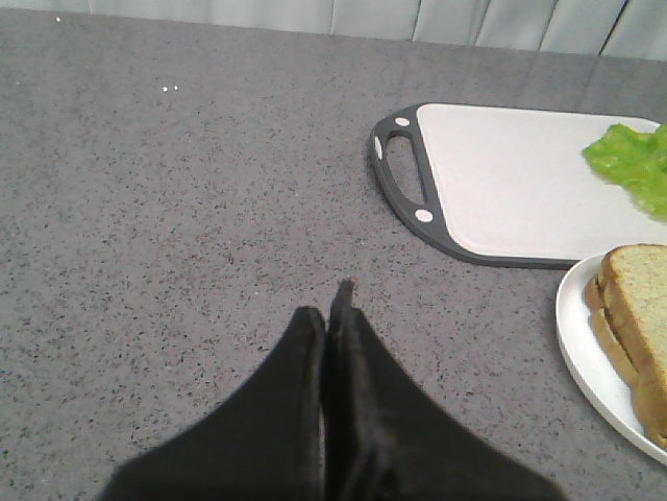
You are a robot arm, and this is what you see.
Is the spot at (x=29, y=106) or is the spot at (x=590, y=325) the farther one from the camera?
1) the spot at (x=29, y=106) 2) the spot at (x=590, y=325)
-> 1
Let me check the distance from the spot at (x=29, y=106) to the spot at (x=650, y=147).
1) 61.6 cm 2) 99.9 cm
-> 1
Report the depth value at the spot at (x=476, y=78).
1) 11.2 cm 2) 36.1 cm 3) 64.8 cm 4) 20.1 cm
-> 3
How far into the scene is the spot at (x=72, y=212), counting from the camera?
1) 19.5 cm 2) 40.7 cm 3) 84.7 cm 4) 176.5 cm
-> 2
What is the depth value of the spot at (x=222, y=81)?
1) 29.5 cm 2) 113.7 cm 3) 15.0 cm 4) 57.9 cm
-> 4
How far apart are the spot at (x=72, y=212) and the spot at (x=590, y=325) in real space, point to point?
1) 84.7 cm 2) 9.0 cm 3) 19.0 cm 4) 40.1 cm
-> 4
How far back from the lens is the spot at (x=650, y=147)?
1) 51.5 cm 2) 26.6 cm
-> 1
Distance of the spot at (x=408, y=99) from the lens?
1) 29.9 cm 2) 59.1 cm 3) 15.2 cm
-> 2
